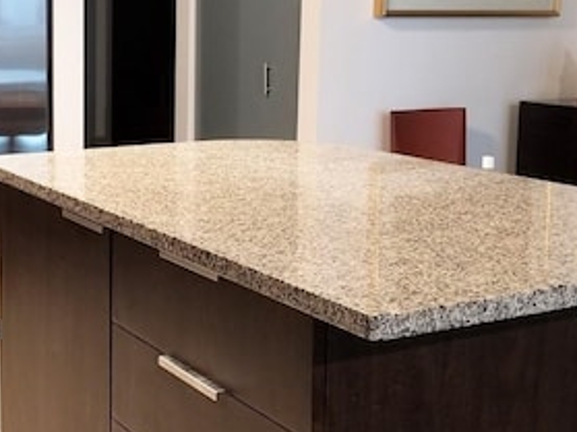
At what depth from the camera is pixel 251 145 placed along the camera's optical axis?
2685 millimetres

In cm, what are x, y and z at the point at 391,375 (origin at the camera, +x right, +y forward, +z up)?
(13, 140, -21)

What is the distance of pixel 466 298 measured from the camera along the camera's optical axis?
1.30 m

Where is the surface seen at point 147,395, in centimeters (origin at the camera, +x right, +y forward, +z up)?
(-24, 176, -31)

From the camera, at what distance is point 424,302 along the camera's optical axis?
4.18 ft

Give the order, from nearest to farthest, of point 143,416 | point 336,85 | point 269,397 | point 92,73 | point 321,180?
point 269,397 < point 143,416 < point 321,180 < point 336,85 < point 92,73

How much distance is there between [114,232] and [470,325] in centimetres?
71

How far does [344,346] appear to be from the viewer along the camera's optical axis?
4.42 ft

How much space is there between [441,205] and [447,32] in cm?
270

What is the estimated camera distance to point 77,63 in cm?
387

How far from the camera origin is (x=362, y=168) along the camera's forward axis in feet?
7.66

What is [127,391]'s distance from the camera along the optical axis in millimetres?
1821

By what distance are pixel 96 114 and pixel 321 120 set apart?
1424 mm

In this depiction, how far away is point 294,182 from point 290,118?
227 cm

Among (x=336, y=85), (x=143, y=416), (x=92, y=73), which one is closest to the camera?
(x=143, y=416)

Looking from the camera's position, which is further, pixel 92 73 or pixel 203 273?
pixel 92 73

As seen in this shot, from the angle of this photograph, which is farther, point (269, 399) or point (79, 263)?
point (79, 263)

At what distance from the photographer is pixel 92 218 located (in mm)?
1797

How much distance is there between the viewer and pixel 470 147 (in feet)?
15.4

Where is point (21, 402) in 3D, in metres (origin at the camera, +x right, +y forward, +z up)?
(-0.60, 2.27, -0.42)

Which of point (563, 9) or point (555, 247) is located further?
point (563, 9)

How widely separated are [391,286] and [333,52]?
9.51 ft

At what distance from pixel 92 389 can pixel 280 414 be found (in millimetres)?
643
